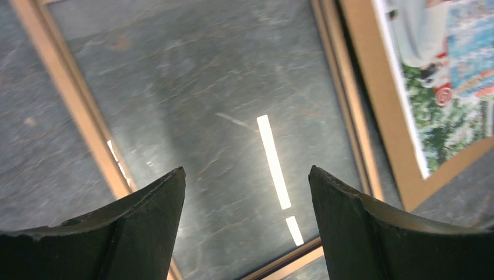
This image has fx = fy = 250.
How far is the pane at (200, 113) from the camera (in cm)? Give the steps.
Actual size ≈ 29.2 cm
Endpoints: (121, 152), (323, 53)
Apparent size = √((323 - 121)² + (152 - 53)²) = 225 px
Distance from the camera = focal length · actual size / apparent size = 250 · 29.2 / 225 = 32.4 cm
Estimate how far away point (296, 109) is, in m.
0.351
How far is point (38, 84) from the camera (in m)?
0.265
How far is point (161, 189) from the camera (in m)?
0.106
